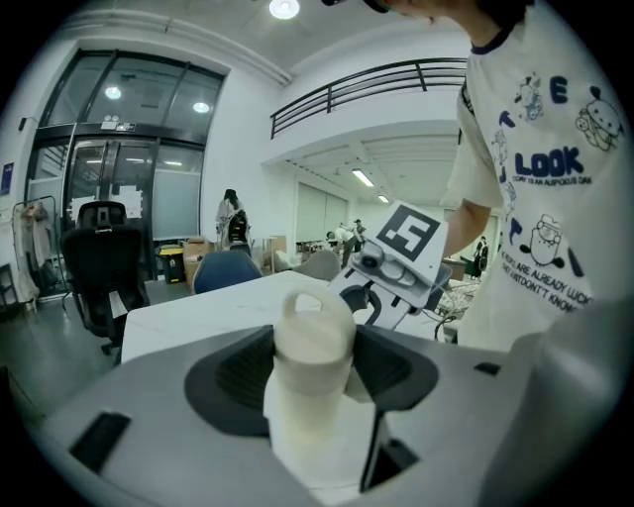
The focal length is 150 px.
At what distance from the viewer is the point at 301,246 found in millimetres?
4315

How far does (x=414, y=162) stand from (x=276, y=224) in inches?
135.49

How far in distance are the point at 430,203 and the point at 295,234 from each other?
5.33 m

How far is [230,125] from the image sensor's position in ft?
7.09

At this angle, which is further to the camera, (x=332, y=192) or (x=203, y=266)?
(x=332, y=192)

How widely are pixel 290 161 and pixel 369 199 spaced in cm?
302.4

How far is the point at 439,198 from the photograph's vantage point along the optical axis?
420.8 centimetres

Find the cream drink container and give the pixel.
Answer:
(313, 341)

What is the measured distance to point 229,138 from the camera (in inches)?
88.03

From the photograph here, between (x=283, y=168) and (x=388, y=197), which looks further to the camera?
(x=388, y=197)

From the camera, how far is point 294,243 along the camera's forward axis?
4039 mm

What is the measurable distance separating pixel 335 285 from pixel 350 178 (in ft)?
15.87

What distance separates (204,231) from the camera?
2.30 m

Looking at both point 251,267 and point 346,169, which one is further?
point 346,169

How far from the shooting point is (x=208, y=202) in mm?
2274

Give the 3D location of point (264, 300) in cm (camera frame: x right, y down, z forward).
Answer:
(-16.2, 15.6, 46.2)

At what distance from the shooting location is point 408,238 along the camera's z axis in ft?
0.47

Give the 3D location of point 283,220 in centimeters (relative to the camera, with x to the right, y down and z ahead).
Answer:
(-77.5, -82.8, 366.0)
